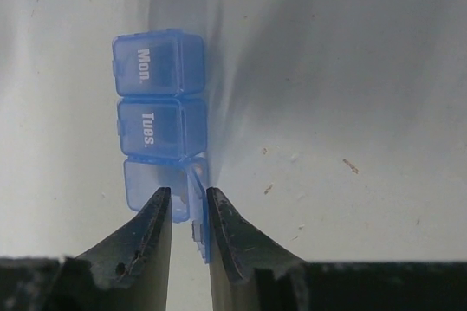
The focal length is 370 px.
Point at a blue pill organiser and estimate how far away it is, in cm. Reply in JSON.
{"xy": [158, 56], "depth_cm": 15.8}
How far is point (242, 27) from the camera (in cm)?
16.0
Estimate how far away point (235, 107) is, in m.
0.17
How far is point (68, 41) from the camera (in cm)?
22.3
